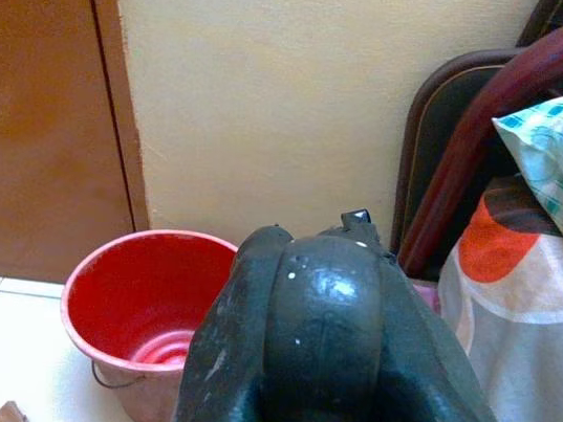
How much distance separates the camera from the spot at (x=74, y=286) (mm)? About 655 mm.
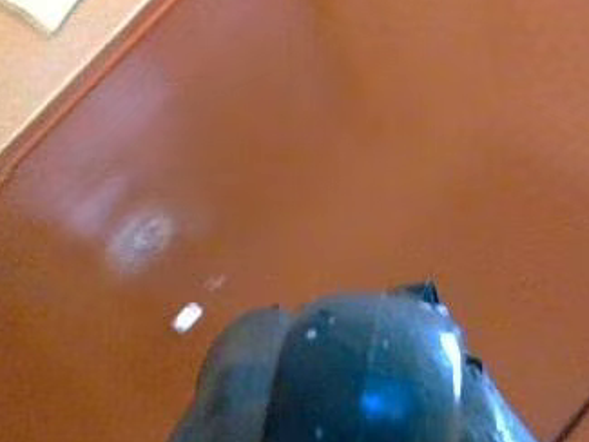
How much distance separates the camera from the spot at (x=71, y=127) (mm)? About 1028 mm.
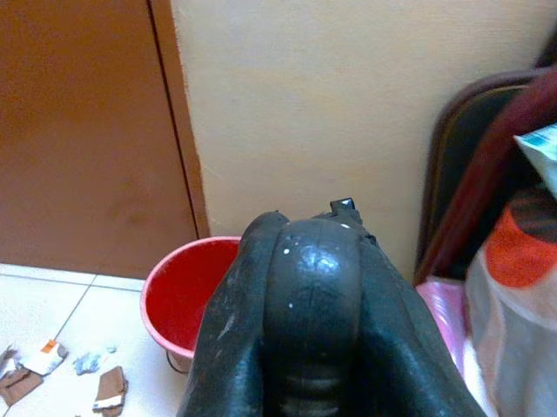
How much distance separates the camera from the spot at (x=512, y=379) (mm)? About 388 mm.
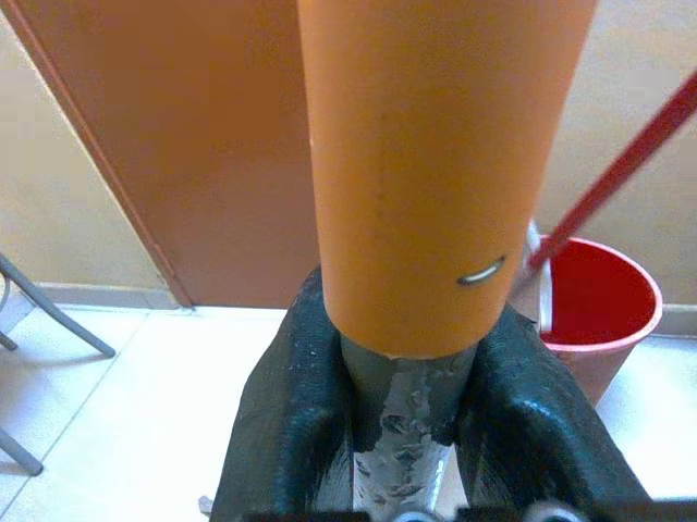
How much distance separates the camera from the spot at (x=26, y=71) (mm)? About 852 mm.
